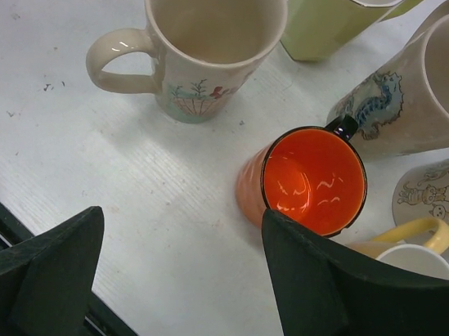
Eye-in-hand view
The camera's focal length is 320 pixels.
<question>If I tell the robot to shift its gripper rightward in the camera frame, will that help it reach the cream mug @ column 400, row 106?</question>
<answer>yes</answer>
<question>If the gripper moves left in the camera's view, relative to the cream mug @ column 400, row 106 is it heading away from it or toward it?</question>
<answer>away from it</answer>
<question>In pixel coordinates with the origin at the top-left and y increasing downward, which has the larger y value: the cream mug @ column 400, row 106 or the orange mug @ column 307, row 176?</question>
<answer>the orange mug</answer>
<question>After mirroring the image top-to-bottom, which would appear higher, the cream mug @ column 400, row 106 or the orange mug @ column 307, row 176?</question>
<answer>the orange mug</answer>
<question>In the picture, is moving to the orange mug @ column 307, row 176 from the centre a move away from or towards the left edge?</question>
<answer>away from</answer>
